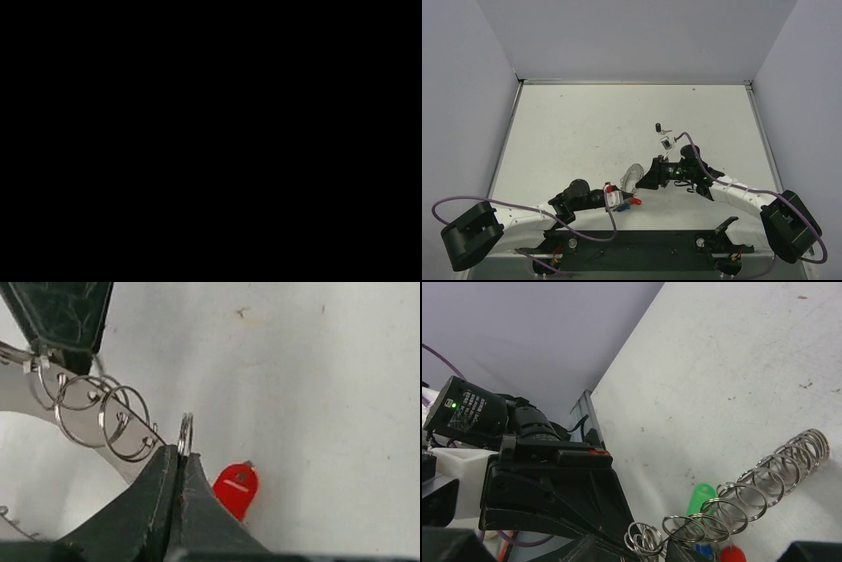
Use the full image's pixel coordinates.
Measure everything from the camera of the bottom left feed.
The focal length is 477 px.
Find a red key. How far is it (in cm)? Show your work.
Location: (234, 487)
Endpoints: (223, 470), (252, 499)
Size in the image = √((252 - 223)² + (499 - 470)²) = 41 px
Actual size ≈ 2.0 cm
Depth = focal length · actual size / size in the image = 477 · 2.0 / 41 = 23.3 cm
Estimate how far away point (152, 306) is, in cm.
32.1
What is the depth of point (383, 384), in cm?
25.1
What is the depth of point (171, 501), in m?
0.102
